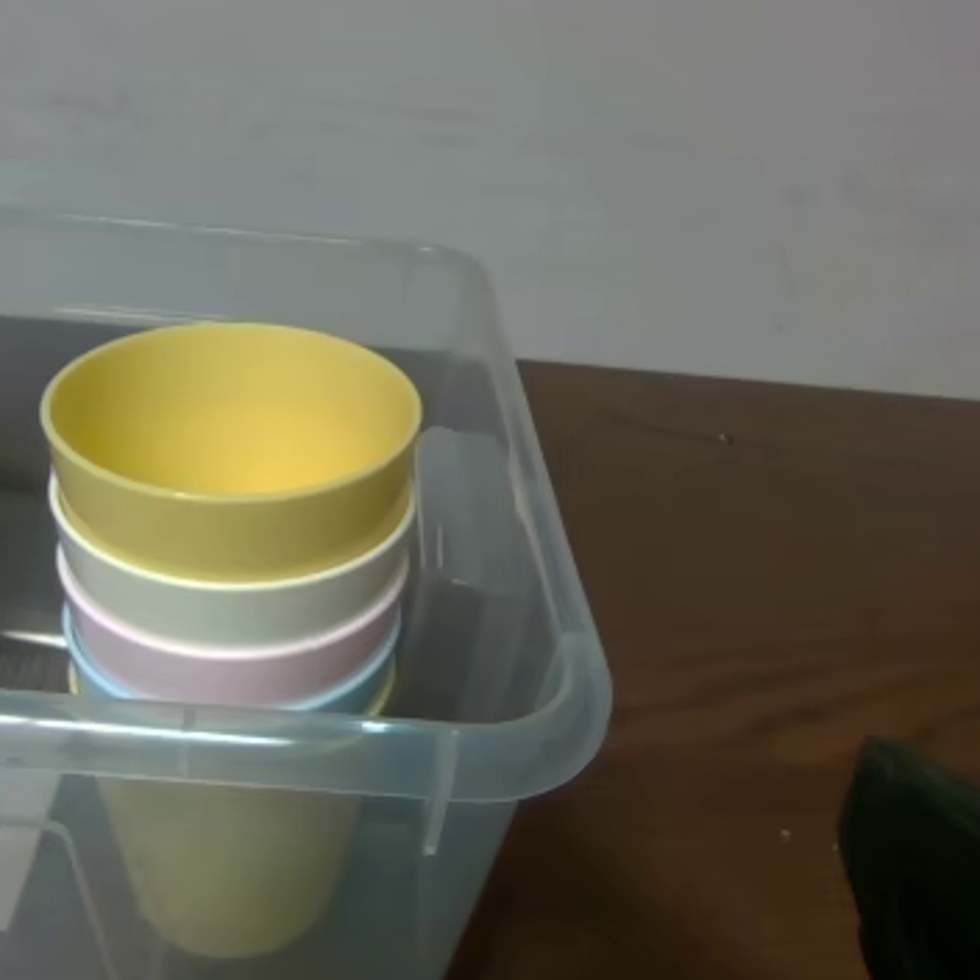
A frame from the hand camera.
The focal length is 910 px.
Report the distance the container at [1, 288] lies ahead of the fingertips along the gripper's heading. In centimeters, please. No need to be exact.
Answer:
30 cm more.
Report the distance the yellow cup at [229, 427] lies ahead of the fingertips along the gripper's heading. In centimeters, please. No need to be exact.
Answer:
13 cm more.
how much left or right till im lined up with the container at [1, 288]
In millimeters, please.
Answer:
165 mm to the left to line up with the container at [1, 288].
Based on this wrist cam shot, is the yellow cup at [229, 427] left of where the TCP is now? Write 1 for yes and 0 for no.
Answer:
1
